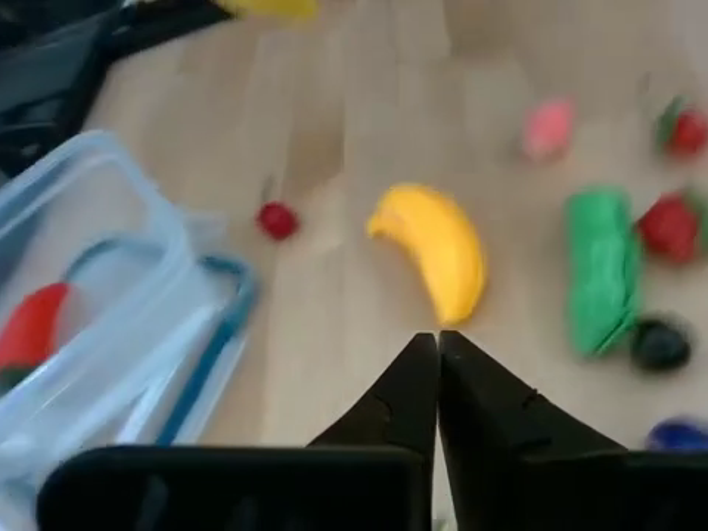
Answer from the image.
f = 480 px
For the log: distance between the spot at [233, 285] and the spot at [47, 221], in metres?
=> About 0.205 m, straight-line.
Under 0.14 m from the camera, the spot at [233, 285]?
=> No.
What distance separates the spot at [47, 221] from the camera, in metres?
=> The spot at [47, 221] sits about 0.410 m away.
